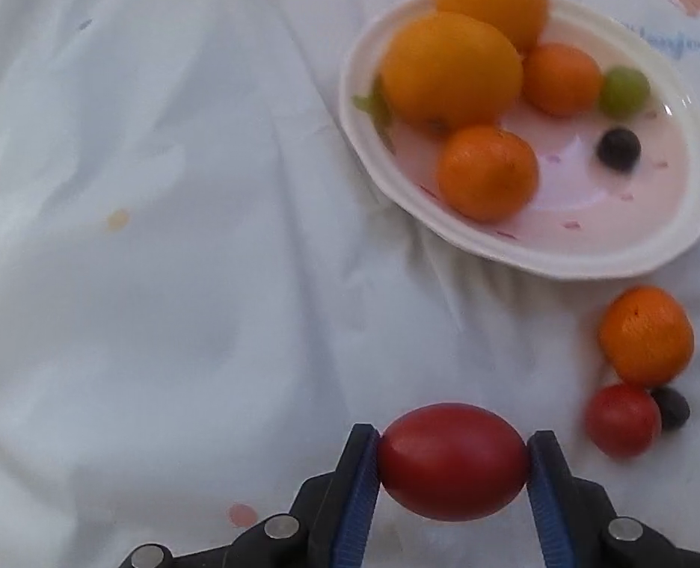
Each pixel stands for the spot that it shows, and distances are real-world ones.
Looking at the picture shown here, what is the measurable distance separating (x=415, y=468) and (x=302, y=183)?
0.130m

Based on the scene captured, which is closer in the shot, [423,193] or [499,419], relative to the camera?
[499,419]

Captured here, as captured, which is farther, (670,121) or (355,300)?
(670,121)

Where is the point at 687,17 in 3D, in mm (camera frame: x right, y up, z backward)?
(237, 215, -236)

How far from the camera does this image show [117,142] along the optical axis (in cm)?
19.4

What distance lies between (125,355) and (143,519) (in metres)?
0.062

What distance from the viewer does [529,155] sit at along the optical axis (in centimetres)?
17.4

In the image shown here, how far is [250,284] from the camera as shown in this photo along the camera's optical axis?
175mm

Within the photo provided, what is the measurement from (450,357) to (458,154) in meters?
0.081

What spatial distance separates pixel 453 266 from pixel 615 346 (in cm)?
7.4

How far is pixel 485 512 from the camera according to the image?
0.102m

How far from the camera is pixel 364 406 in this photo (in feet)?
0.539

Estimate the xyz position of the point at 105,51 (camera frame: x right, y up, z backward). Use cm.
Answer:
(-15.1, 13.6, -22.0)

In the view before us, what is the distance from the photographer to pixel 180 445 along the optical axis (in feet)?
0.498

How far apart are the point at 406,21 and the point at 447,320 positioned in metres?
0.163

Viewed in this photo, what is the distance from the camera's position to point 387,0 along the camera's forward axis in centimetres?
24.0

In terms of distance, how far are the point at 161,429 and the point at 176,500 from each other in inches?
1.02

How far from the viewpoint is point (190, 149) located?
19.2 cm

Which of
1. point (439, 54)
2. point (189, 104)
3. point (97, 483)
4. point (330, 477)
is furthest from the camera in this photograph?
point (189, 104)

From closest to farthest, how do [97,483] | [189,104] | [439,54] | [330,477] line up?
[330,477]
[97,483]
[439,54]
[189,104]

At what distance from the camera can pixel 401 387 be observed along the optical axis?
0.546 ft

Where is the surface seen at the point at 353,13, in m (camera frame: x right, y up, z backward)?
(-0.006, 0.156, -0.235)
